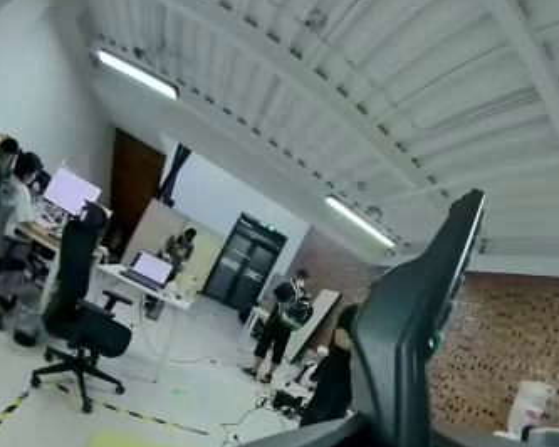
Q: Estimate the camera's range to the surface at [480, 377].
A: Roughly 1.63 meters.
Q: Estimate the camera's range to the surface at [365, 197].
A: Roughly 3.48 meters.
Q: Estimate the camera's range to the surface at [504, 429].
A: Roughly 1.11 meters.
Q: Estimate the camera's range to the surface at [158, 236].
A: Roughly 5.55 meters.
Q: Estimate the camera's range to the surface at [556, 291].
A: Roughly 1.39 meters.
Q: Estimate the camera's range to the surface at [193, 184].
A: Roughly 7.06 meters.
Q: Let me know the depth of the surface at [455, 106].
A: Roughly 1.58 meters.
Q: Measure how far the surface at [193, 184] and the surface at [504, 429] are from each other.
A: Roughly 7.71 meters.
